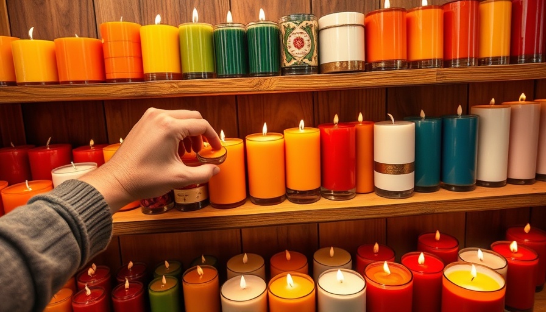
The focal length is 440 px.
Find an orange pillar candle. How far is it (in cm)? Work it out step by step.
Position in the image: (303, 164)
Opposite edges: (301, 119), (304, 203)
Apparent size = sqrt((304 - 301)^2 + (203 - 119)^2) = 84 px
Real size ≈ 12.2 cm
Distance = focal length * real size / apparent size = 440 * 12.2 / 84 = 63.9 cm
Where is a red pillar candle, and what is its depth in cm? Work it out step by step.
Position in the image: (338, 160)
Opposite edges: (336, 114), (339, 200)
Apparent size = sqrt((339 - 336)^2 + (200 - 114)^2) = 86 px
Real size ≈ 12.6 cm
Distance = focal length * real size / apparent size = 440 * 12.6 / 86 = 64.5 cm
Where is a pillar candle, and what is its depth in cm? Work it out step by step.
Position in the image: (523, 141)
Opposite edges: (521, 183), (524, 95)
Apparent size = sqrt((524 - 521)^2 + (183 - 95)^2) = 88 px
Real size ≈ 13.5 cm
Distance = focal length * real size / apparent size = 440 * 13.5 / 88 = 67.5 cm
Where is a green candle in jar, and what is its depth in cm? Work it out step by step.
Position in the image: (197, 49)
Opposite edges: (194, 8), (199, 78)
Apparent size = sqrt((199 - 194)^2 + (78 - 8)^2) = 70 px
Real size ≈ 10.0 cm
Distance = focal length * real size / apparent size = 440 * 10.0 / 70 = 62.9 cm
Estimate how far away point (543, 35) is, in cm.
64.1
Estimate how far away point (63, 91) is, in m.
0.60
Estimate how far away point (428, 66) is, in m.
0.64
